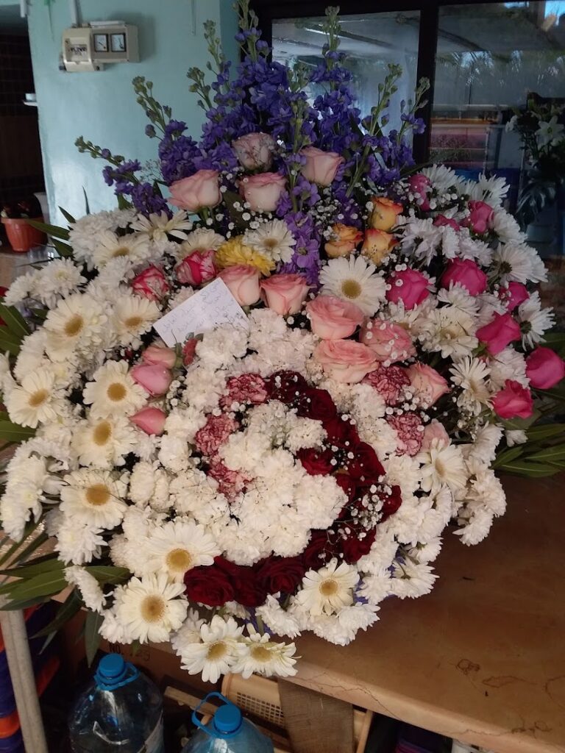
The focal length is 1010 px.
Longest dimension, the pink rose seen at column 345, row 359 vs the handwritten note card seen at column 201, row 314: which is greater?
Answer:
handwritten note card
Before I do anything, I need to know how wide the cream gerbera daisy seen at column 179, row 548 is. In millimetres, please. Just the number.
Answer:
80
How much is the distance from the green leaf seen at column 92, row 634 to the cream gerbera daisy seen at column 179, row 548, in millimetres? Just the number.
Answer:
172
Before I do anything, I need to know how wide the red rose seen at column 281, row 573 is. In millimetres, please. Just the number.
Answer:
54
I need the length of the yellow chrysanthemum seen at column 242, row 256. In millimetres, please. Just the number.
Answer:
73
